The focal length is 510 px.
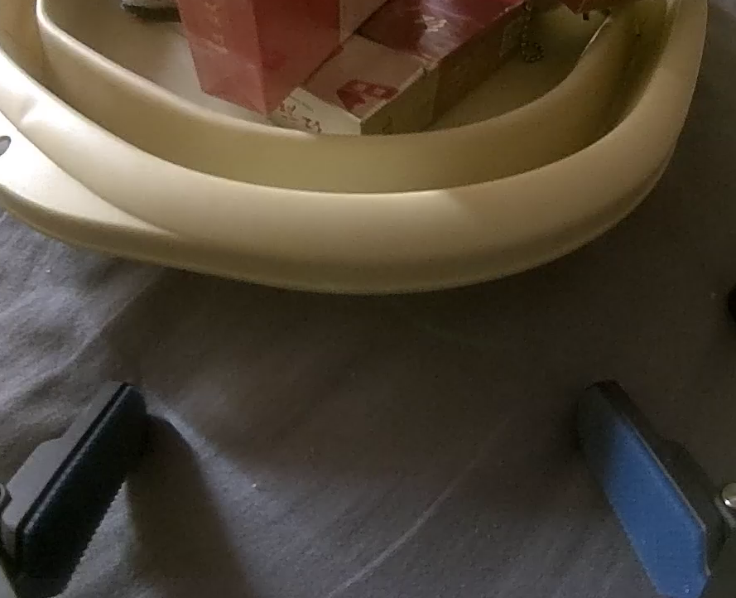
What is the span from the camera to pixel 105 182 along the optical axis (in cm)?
8.2

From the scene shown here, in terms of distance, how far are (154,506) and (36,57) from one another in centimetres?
14.1

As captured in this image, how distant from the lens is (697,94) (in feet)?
0.535

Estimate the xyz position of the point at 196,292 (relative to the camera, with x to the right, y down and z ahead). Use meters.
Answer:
(-0.043, -0.001, 0.123)

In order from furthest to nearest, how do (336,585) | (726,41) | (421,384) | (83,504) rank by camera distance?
1. (726,41)
2. (421,384)
3. (336,585)
4. (83,504)

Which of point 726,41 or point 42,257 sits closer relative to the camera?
point 42,257

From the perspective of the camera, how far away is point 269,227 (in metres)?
0.079

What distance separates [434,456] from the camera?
0.362 feet

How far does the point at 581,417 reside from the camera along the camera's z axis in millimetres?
108

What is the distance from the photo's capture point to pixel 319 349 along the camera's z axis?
0.120 metres

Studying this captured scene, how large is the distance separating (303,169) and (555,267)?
74mm

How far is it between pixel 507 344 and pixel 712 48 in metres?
0.191

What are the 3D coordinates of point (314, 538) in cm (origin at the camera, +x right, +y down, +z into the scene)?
(-1.1, 5.3, 10.2)

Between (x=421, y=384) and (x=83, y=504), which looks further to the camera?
(x=421, y=384)

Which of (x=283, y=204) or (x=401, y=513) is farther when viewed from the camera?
(x=401, y=513)

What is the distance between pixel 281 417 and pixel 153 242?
0.168ft

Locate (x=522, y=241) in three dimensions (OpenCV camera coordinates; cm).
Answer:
(2.6, -0.9, 8.2)

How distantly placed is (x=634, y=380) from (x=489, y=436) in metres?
0.043

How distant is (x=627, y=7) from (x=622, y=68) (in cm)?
2.9

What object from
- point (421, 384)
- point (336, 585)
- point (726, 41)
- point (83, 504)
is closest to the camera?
point (83, 504)

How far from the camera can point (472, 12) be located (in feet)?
0.445

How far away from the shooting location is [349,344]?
0.396 ft

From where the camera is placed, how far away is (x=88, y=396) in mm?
110
